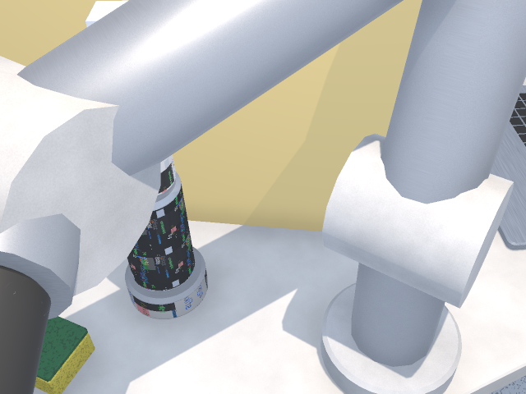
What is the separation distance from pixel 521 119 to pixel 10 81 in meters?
0.73

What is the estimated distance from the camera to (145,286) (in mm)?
580

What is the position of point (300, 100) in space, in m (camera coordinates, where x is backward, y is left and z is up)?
(-0.561, -0.036, 0.094)

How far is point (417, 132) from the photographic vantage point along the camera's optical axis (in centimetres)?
37.6

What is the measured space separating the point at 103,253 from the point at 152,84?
0.300 ft

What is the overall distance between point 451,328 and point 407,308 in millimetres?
116

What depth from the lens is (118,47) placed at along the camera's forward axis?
26.5 cm

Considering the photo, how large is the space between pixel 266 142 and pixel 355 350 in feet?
0.74

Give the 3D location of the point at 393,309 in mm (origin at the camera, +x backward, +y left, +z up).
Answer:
(-462, -104, -90)

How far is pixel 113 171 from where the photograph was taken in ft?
0.91

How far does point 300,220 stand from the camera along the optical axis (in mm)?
678

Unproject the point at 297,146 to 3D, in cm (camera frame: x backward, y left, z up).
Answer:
(-60.1, -3.6, 5.3)

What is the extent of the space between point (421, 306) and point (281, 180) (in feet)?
0.77

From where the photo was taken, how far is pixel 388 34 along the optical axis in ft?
1.64

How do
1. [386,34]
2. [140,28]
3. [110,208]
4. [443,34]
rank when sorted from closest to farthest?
[140,28], [110,208], [443,34], [386,34]

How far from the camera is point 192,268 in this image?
0.59 m

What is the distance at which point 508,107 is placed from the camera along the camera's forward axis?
366mm

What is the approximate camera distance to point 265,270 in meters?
0.65

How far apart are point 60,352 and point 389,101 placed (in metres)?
0.39

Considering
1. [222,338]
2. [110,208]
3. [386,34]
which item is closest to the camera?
[110,208]

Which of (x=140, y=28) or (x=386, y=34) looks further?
(x=386, y=34)

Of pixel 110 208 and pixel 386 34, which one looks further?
pixel 386 34

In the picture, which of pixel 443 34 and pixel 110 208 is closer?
pixel 110 208
